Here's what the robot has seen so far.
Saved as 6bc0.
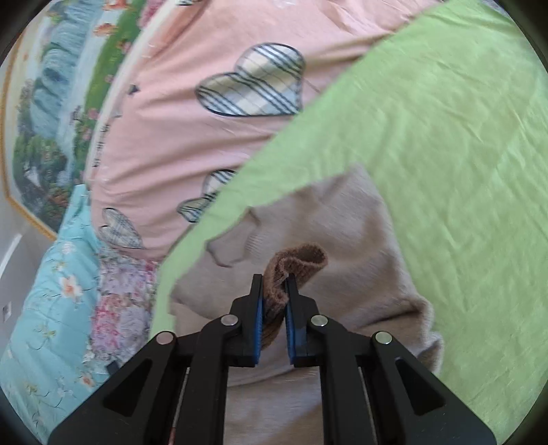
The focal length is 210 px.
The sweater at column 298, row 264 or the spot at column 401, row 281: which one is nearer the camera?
The sweater at column 298, row 264
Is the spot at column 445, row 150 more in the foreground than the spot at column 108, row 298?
Yes
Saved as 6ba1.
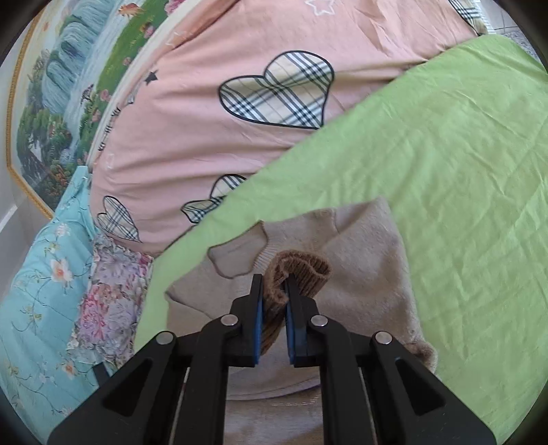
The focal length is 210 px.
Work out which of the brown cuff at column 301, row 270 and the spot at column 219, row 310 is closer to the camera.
The brown cuff at column 301, row 270
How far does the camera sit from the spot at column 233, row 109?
34.2 centimeters
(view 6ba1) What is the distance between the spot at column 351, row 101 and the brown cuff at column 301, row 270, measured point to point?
36.2 centimeters
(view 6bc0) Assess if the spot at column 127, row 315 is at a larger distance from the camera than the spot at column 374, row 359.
Yes
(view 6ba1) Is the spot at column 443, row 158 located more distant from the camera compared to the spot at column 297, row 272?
Yes
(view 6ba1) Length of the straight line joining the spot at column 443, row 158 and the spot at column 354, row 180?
13.5 centimeters
